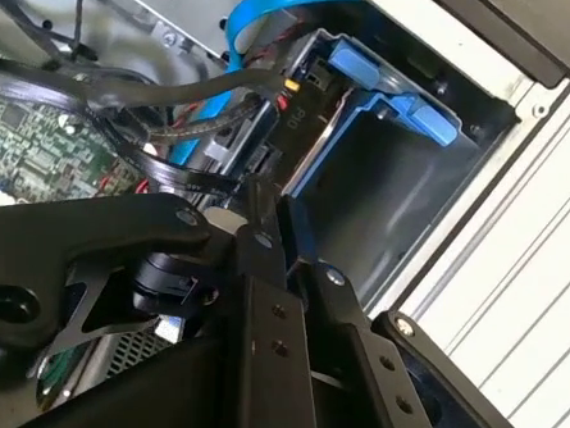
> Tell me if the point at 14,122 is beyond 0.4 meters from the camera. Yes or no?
No.
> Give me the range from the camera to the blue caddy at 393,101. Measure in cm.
19.9 centimeters.
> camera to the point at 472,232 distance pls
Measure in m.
0.352 meters.
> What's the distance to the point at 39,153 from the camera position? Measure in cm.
29.4 centimeters.
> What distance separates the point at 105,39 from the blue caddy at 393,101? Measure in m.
0.183 meters.
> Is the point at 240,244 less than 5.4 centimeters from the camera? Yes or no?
No.
